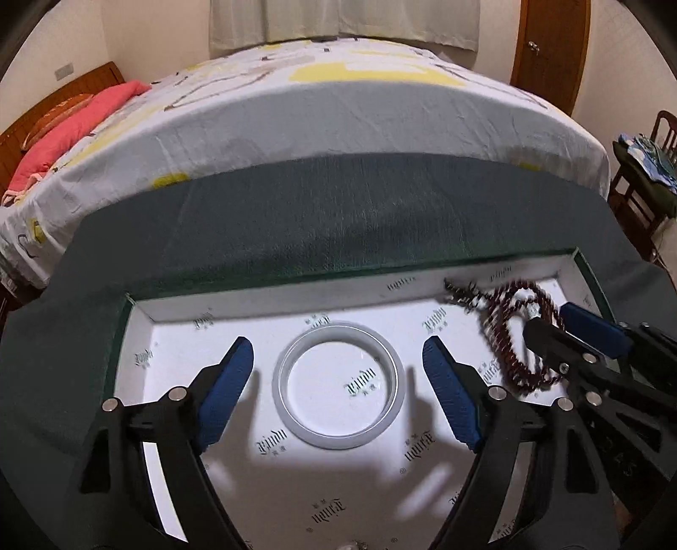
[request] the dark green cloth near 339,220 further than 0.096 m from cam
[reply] yes
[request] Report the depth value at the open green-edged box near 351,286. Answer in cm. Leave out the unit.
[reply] 14.5
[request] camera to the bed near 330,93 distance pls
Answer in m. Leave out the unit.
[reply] 0.267
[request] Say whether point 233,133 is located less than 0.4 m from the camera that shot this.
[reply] yes
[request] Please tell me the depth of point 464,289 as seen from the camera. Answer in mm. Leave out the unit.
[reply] 153
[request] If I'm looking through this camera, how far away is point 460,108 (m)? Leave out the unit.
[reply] 0.269
